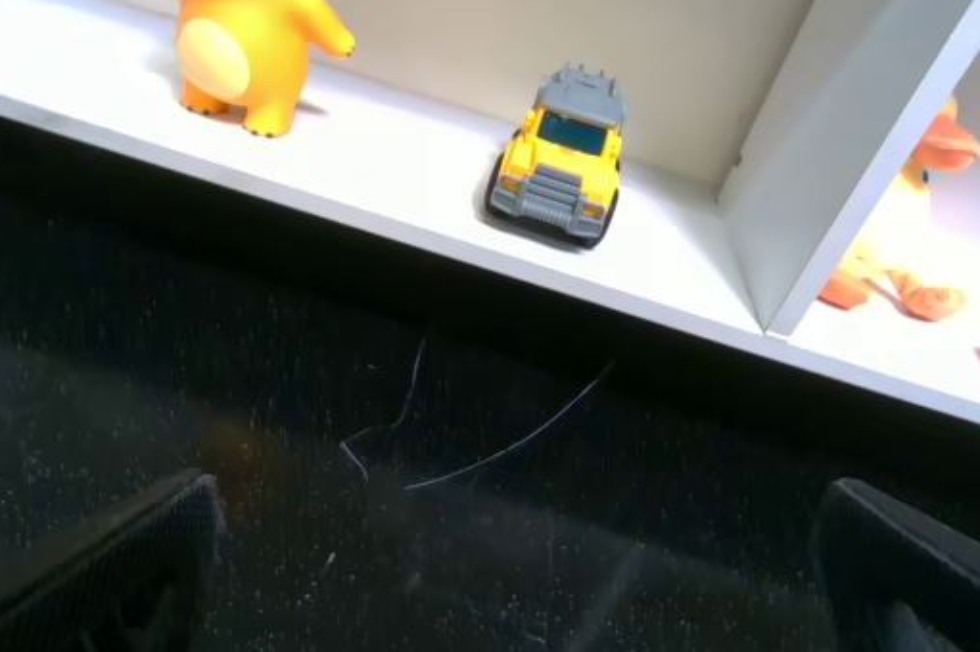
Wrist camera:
| the yellow truck near (555, 183) aperture needed (centimetres) | 5.2 |
| the yellow truck near (555, 183) depth from viewpoint (centimetres) | 29.2 |
